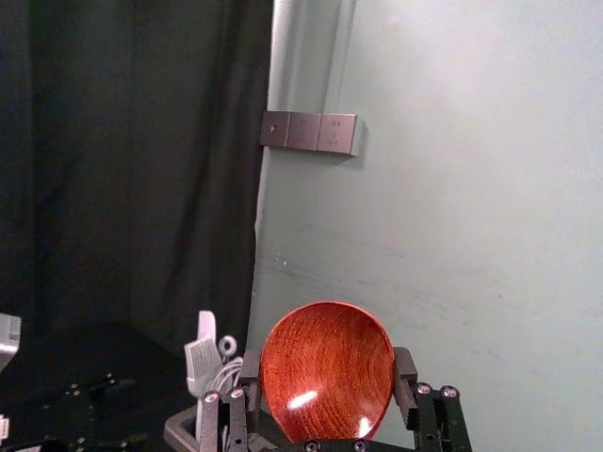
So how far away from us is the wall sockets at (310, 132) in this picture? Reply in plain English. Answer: In this image, the depth of the wall sockets at (310, 132) is roughly 856 mm.
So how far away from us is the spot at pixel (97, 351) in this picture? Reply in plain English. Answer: In this image, the depth of the spot at pixel (97, 351) is roughly 735 mm.
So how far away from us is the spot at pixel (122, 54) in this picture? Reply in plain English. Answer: In this image, the depth of the spot at pixel (122, 54) is roughly 747 mm.
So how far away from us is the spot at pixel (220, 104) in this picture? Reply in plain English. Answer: In this image, the depth of the spot at pixel (220, 104) is roughly 890 mm.
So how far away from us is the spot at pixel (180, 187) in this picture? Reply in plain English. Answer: In this image, the depth of the spot at pixel (180, 187) is roughly 872 mm.
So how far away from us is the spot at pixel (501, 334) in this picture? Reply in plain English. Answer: In this image, the depth of the spot at pixel (501, 334) is roughly 691 mm.
